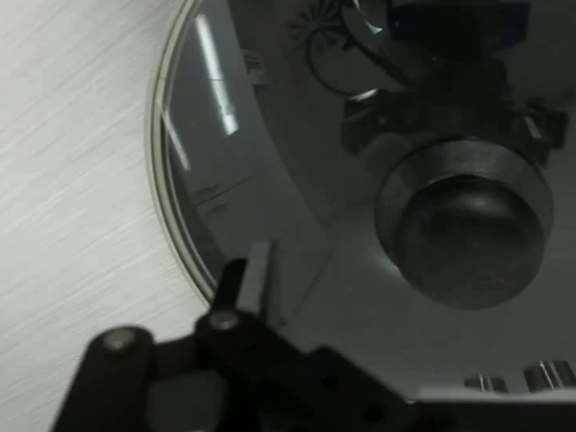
| deeper object, the spot at (x=330, y=24) vs the knob | The spot at (x=330, y=24). |
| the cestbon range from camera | Can't see any cestbon. |
| the spot at (x=309, y=362) vs the spot at (x=244, y=64) farther | The spot at (x=244, y=64). |
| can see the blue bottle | False. |
